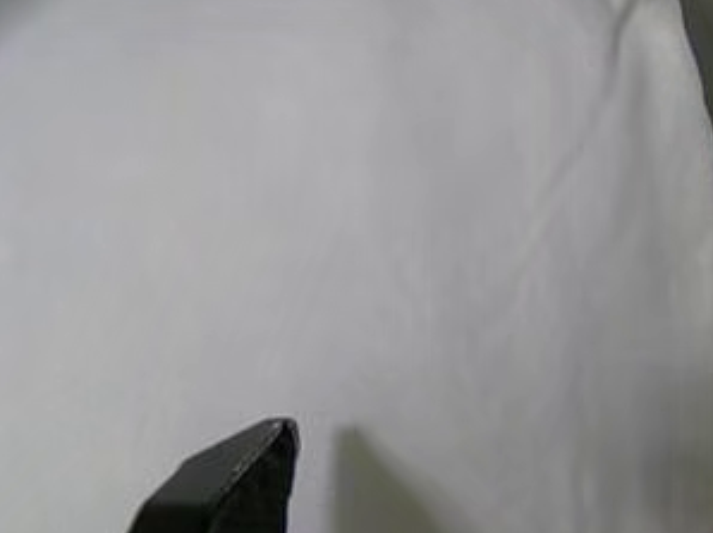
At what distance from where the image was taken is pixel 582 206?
14.4 cm

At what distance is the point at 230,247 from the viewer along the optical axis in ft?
0.458

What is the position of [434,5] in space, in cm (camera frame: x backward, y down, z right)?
(-15.0, -4.0, 1.2)

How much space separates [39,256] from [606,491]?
90 millimetres

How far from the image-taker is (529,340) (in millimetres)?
141

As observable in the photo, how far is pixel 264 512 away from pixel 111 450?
0.043 metres

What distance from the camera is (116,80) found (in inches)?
5.95

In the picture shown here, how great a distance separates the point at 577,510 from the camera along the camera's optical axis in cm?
14.8

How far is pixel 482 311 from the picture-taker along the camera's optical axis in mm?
139

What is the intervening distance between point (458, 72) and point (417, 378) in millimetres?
46

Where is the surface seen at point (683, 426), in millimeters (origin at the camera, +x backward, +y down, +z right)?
(-154, 26, 54)

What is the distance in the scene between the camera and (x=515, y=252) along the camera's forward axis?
0.461ft

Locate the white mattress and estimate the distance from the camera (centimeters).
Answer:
[271,311], 13.7 centimeters

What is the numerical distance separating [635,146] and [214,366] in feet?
0.233

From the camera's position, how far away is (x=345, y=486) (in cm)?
14.2
